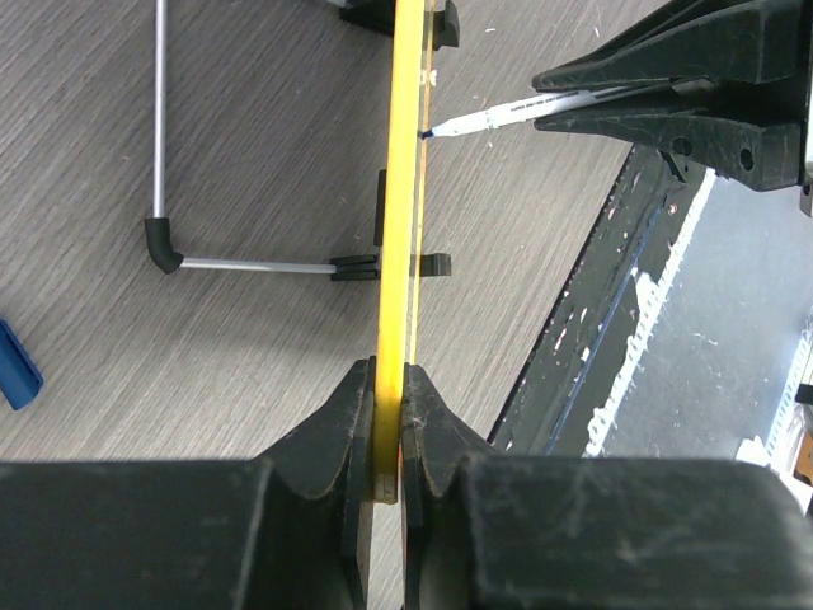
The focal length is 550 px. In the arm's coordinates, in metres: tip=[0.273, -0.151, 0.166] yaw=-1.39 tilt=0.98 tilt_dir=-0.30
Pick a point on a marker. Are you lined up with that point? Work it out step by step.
Marker: pixel (545, 104)
Going straight down, the gripper lands at: (213, 333)
Error right in the image ≈ 0.119 m
Error up in the image ≈ 0.106 m
Image right, in the arm's axes = (cos(yaw), sin(yaw)) = (cos(-1.39), sin(-1.39)) = (0.180, -0.984)
Image up, in the arm's axes = (-sin(yaw), cos(yaw)) = (0.984, 0.180)
Move = error right × image right + error up × image up = 0.119 × (0.180, -0.984) + 0.106 × (0.984, 0.180) = (0.126, -0.098) m
Goal = tip + move = (0.273, -0.151) + (0.126, -0.098) = (0.399, -0.249) m
Distance to move = √(0.126² + (-0.098)²) = 0.160 m
Lined up (within 0.02 m)? 0.160 ≥ 0.02, so no
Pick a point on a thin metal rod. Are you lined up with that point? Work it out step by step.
Thin metal rod: pixel (193, 263)
Going straight down, the gripper lands at: (213, 333)
Error right in the image ≈ -0.010 m
Error up in the image ≈ 0.034 m
Image right, in the arm's axes = (cos(yaw), sin(yaw)) = (cos(-1.39), sin(-1.39)) = (0.180, -0.984)
Image up, in the arm's axes = (-sin(yaw), cos(yaw)) = (0.984, 0.180)
Move = error right × image right + error up × image up = -0.010 × (0.180, -0.984) + 0.034 × (0.984, 0.180) = (0.032, 0.016) m
Goal = tip + move = (0.273, -0.151) + (0.032, 0.016) = (0.305, -0.135) m
Distance to move = √(0.032² + 0.016²) = 0.036 m
Lined up (within 0.02 m)? 0.036 ≥ 0.02, so no
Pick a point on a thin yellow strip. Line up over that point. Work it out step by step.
Thin yellow strip: pixel (403, 136)
Going straight down, the gripper lands at: (213, 333)
Error right in the image ≈ -0.016 m (measured in the arm's xy plane; from this camera angle, the point appears right of the landing spot)
Error up in the image ≈ 0.054 m
Image right, in the arm's axes = (cos(yaw), sin(yaw)) = (cos(-1.39), sin(-1.39)) = (0.180, -0.984)
Image up, in the arm's axes = (-sin(yaw), cos(yaw)) = (0.984, 0.180)
Move = error right × image right + error up × image up = -0.016 × (0.180, -0.984) + 0.054 × (0.984, 0.180) = (0.050, 0.025) m
Goal = tip + move = (0.273, -0.151) + (0.050, 0.025) = (0.323, -0.126) m
Distance to move = √(0.050² + 0.025²) = 0.056 m
Lined up before the move (within 0.02 m)? 0.056 ≥ 0.02, so no
